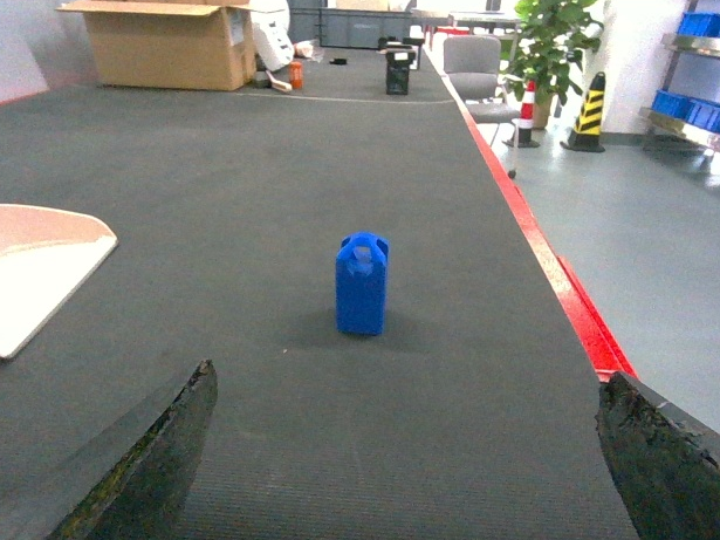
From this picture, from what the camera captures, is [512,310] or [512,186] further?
[512,186]

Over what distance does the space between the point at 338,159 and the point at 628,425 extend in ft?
3.024

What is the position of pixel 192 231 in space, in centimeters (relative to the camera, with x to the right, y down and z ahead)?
(-23.5, -5.4, 66.1)

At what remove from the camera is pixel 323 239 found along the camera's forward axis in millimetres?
648

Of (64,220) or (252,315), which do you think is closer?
(252,315)

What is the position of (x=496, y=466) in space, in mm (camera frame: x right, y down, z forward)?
(99, 142, 334)

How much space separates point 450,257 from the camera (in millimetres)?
611

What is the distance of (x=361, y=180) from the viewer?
33.91 inches

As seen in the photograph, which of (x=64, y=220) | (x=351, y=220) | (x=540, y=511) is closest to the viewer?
(x=540, y=511)

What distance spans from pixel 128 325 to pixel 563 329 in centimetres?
44.0

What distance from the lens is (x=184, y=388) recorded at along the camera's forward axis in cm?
8.7

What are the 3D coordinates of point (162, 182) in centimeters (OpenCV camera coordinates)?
(-35.0, -15.6, 83.1)

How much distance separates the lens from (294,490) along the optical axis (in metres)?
0.318

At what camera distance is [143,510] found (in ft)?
0.248

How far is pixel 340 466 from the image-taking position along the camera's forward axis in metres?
0.333

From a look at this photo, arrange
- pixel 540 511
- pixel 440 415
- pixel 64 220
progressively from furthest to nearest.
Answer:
pixel 64 220 → pixel 440 415 → pixel 540 511

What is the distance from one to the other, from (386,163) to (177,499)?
0.910 meters

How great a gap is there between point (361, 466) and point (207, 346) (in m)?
0.194

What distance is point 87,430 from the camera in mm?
355

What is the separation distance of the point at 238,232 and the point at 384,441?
0.406 metres

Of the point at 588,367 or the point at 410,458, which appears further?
the point at 588,367

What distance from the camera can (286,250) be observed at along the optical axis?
616 mm

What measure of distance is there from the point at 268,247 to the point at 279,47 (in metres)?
1.737
